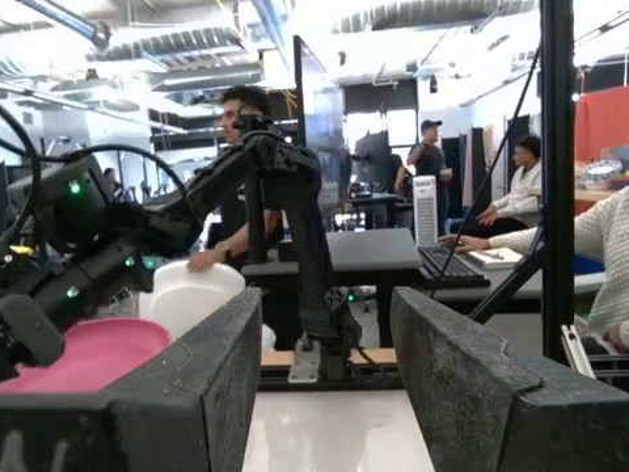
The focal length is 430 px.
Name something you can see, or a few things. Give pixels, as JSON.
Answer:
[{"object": "keyboard", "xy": [460, 266]}]

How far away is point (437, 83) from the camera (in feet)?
17.449

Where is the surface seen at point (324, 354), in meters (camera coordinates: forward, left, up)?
(0.763, -0.017, -0.214)

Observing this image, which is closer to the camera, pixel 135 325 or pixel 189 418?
pixel 189 418

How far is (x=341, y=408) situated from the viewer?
2.206 feet

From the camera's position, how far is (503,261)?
1215mm

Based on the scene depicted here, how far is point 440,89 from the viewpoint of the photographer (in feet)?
17.599

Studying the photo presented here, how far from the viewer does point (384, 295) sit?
1.059 metres

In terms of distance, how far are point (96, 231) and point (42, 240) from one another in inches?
1.71

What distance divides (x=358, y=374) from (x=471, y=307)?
1.341ft

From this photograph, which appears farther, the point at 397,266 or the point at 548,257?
the point at 397,266

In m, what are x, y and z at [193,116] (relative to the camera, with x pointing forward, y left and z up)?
(5.147, 1.495, 1.472)

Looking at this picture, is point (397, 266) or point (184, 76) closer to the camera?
point (397, 266)

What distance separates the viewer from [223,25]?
13.241 feet

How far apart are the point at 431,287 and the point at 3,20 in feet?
15.425

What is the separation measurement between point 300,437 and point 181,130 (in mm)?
5031

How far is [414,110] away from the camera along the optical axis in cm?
536.0

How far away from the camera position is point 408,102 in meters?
5.353
